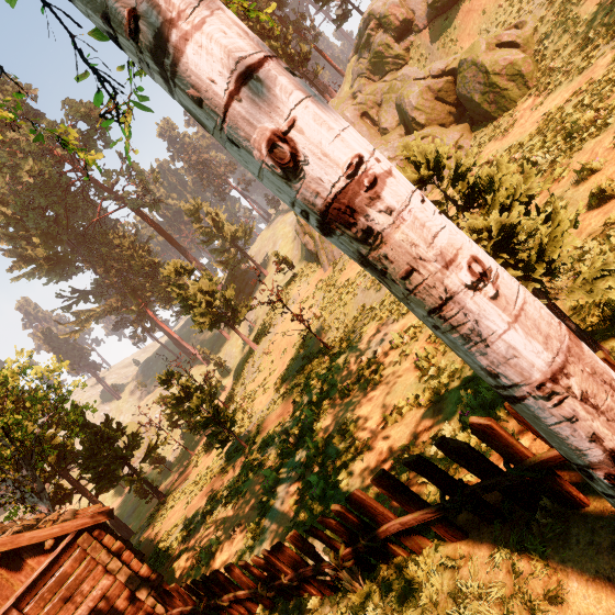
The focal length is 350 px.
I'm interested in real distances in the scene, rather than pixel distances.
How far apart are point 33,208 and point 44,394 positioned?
51666 millimetres

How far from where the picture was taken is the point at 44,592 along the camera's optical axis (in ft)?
32.4

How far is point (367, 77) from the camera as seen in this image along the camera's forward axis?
2961 cm

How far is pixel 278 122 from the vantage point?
1.61m

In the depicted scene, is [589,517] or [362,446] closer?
[589,517]

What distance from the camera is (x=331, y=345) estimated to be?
60.7 feet

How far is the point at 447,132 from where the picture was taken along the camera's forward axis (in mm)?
19155

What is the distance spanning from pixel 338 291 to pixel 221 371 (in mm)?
29730

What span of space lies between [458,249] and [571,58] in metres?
19.7

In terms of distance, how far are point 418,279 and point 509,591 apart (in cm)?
365

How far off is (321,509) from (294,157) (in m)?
8.77

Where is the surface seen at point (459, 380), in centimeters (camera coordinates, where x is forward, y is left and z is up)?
(771, -330, -157)

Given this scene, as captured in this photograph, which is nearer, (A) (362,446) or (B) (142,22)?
(B) (142,22)

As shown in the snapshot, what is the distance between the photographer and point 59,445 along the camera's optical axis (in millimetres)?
27530

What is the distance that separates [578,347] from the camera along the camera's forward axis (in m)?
1.91

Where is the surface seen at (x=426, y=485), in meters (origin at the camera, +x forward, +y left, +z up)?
(6.03, -2.00, -2.97)

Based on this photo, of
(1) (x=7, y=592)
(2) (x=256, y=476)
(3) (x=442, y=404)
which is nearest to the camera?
(3) (x=442, y=404)

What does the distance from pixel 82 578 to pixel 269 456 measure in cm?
649

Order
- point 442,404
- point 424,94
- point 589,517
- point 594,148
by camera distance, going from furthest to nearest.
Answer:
point 424,94 → point 594,148 → point 442,404 → point 589,517

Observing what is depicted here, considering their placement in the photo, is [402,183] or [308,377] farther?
[308,377]

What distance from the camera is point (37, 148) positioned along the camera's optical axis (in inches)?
1946

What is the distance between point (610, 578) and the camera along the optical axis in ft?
9.78

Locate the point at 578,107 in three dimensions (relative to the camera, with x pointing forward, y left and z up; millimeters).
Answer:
(11421, -9040, 6705)
